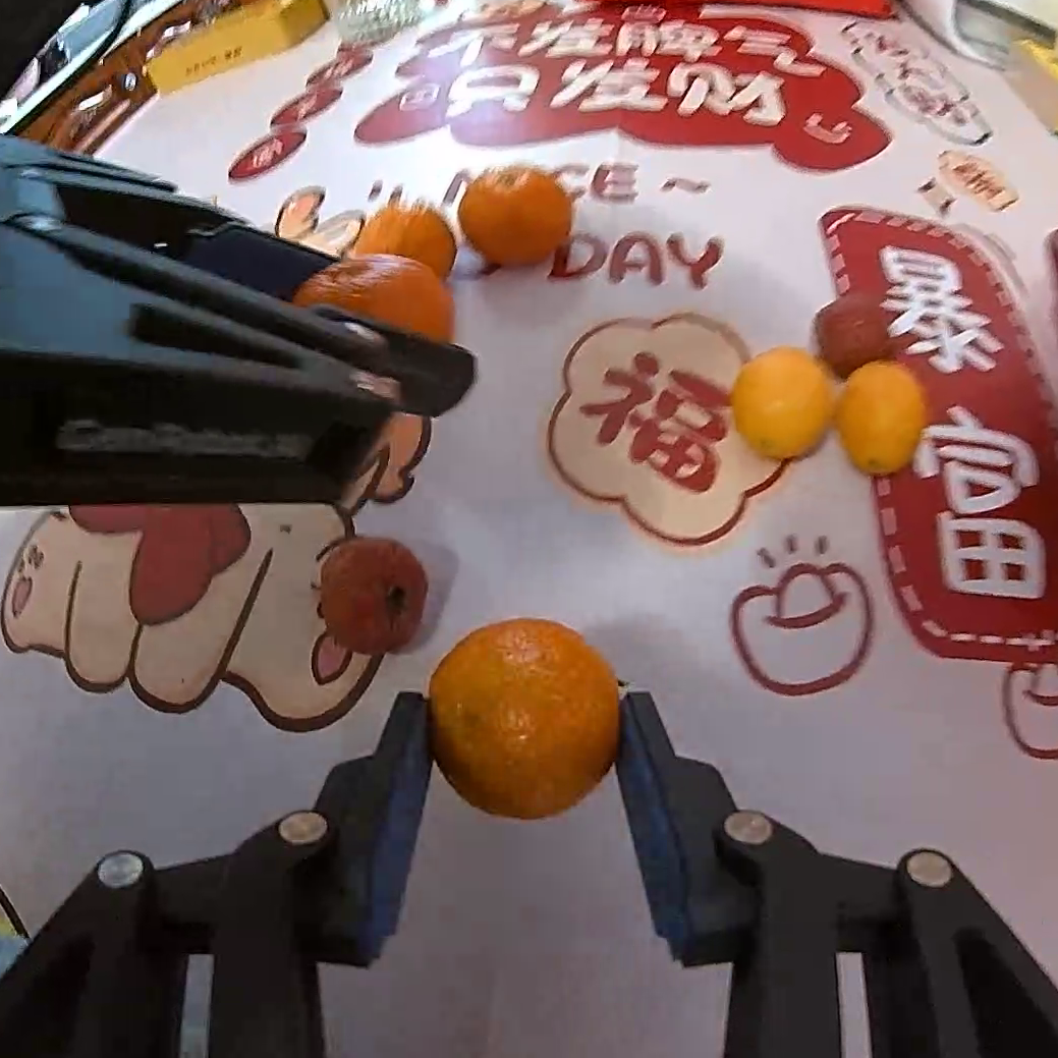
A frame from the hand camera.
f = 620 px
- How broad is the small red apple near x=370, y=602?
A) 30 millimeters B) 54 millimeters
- A) 30 millimeters
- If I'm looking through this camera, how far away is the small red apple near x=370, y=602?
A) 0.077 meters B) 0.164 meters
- B) 0.164 meters
